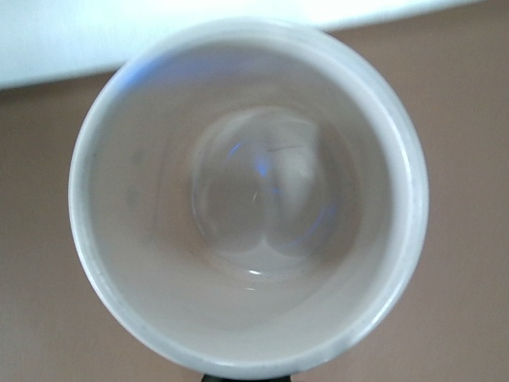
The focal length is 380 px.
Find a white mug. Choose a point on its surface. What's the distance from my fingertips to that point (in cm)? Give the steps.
Where the fingertips would meet: at (251, 365), depth ≈ 16.4 cm
White mug: at (248, 186), depth ≈ 17.6 cm
Ahead = object depth − fingertip depth = 17.6 − 16.4 = 1.2 cm
Right of the fingertips ≈ -0.2 cm
Down from the fingertips ≈ -8.0 cm
Straight-line distance = √(ahead² + right² + down²) = √(1.2² + (-0.2)² + (-8.0)²) = 8.1 cm
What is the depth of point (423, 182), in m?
0.114
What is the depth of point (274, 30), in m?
0.097
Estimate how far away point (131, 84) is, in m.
0.096
